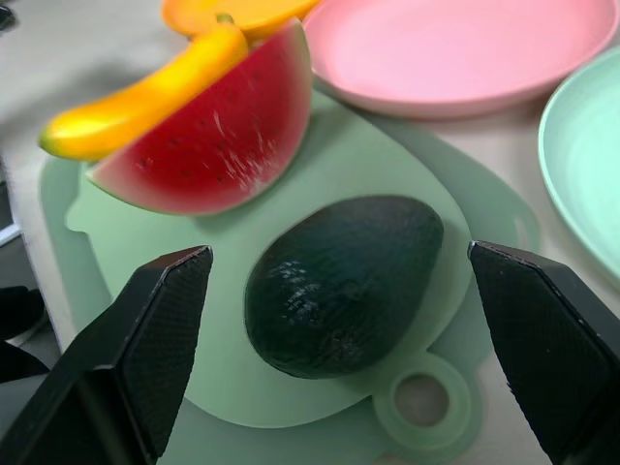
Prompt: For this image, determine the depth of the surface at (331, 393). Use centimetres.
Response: Estimated at 13.6 centimetres.

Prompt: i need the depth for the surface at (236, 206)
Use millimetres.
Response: Roughly 213 millimetres.

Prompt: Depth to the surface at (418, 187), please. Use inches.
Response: 7.5 inches from the camera.

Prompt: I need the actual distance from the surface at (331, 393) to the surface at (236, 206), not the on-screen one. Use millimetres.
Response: Straight line: 115 millimetres.

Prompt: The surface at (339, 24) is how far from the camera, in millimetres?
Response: Approximately 293 millimetres.

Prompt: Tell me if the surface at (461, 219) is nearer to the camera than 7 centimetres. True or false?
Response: False

